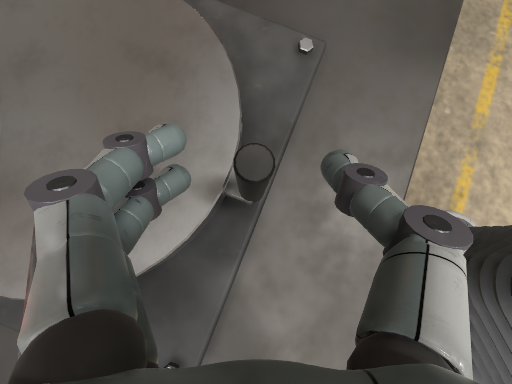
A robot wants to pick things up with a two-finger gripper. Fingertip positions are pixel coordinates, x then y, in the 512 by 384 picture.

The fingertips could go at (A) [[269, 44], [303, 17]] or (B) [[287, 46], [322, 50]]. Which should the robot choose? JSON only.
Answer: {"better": "B", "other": "misses"}

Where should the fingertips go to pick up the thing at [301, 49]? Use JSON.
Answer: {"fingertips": [[287, 42], [322, 53]]}

